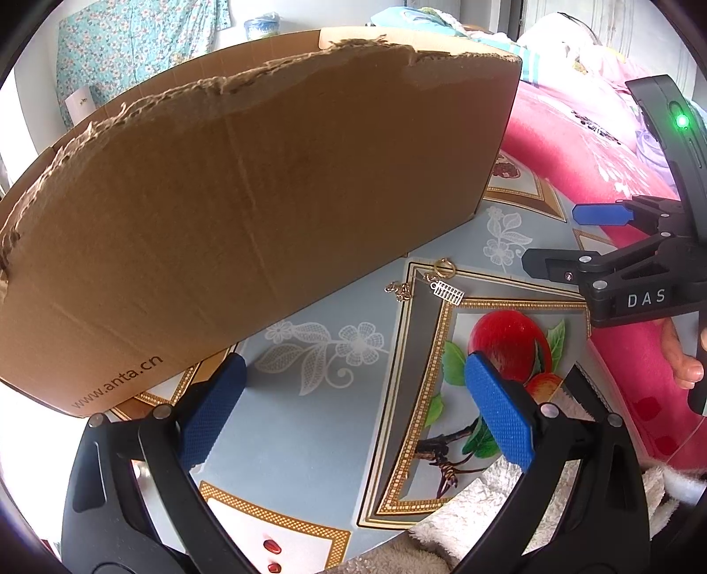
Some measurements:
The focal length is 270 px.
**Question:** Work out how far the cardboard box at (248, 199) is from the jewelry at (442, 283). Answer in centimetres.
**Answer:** Somewhere around 10.7 centimeters.

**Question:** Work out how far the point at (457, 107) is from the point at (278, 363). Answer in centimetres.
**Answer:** Somewhere around 13.4 centimeters.

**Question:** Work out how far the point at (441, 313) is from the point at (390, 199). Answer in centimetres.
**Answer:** Somewhere around 6.2 centimeters.

